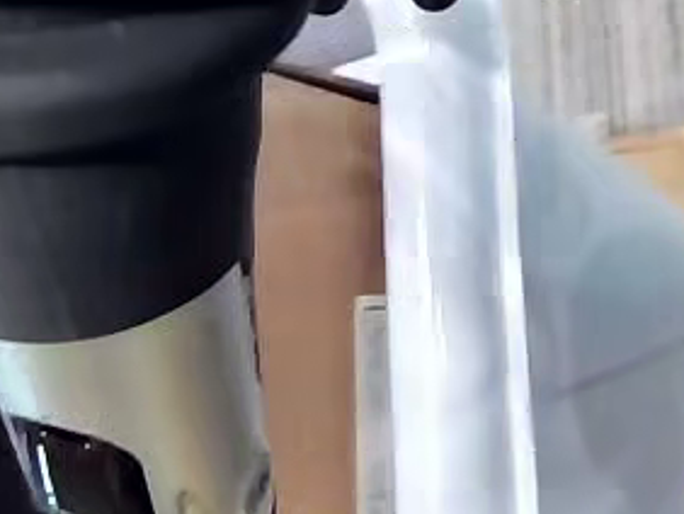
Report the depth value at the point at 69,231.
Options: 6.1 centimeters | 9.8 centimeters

6.1 centimeters

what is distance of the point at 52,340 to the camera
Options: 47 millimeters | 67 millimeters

67 millimeters

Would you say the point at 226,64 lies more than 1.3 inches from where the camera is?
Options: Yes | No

Yes

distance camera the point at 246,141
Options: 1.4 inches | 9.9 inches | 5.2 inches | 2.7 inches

2.7 inches

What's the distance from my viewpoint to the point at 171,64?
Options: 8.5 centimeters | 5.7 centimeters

5.7 centimeters

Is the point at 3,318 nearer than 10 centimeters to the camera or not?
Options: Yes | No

Yes

